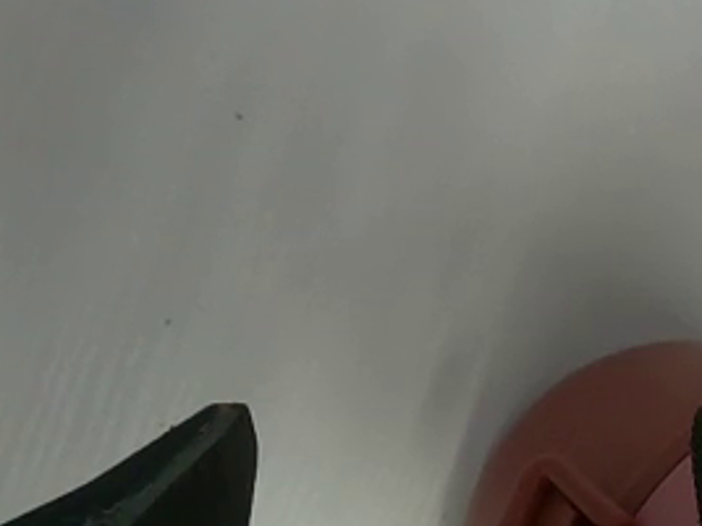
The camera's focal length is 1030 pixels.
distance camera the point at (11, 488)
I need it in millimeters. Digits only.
287
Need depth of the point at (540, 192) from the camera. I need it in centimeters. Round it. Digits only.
32
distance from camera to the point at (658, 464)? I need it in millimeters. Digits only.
221
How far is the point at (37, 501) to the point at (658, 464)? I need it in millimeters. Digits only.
169
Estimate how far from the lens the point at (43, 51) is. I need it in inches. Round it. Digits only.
11
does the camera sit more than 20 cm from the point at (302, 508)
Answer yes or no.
yes
